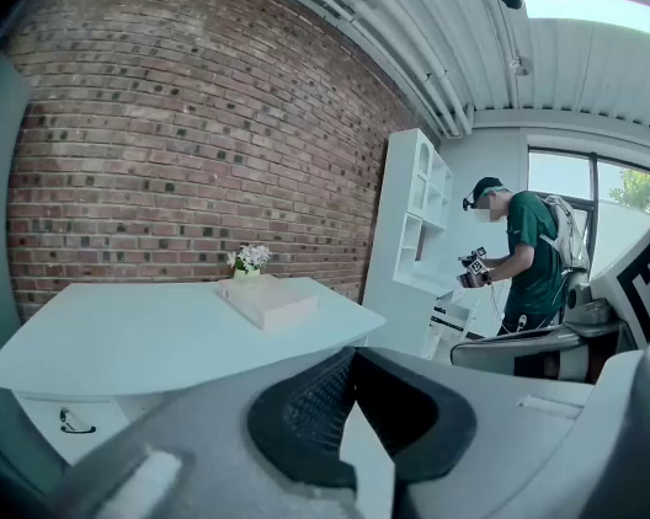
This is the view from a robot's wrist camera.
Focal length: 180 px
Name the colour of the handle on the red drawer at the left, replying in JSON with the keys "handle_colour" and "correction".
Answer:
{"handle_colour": "black", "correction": "The drawer is white, not red."}
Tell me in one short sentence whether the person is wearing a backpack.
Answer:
Yes, the person is wearing a light-coloured backpack.
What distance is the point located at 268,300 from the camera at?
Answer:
585 mm, roughly.
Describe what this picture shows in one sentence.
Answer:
A wide-angle view from a gripper shows a white desk with a small pot of flowers and a pale box against a brick wall, while a person wearing a cap and a backpack stands near a white shelving unit and a window.
